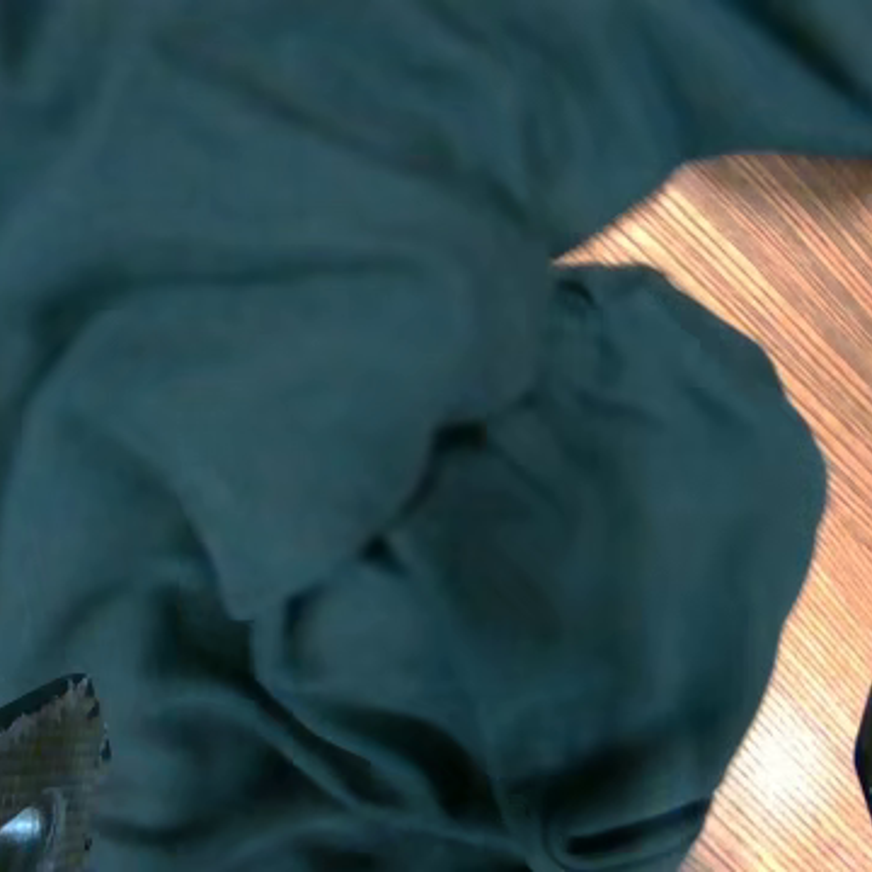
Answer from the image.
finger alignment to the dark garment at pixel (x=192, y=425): left by 0.056m, up by 0.008m
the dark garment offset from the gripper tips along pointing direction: 0.066m
